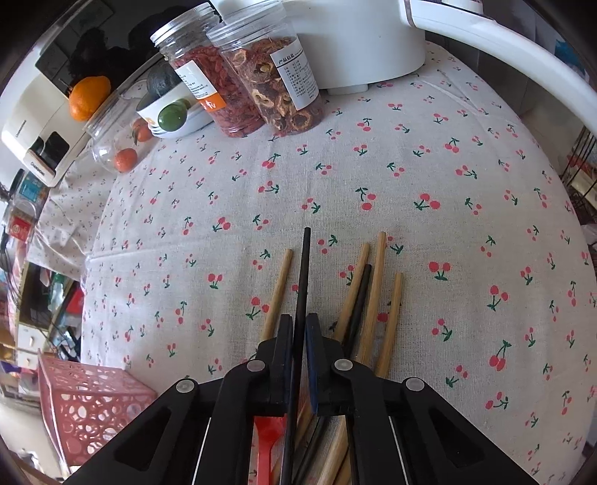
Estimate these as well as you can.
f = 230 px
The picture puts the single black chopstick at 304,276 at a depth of 128 mm.
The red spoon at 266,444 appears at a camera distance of 103 mm.
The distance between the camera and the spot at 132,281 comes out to 190 mm.
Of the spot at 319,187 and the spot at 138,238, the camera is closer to the spot at 319,187.
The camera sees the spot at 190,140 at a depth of 235 mm.
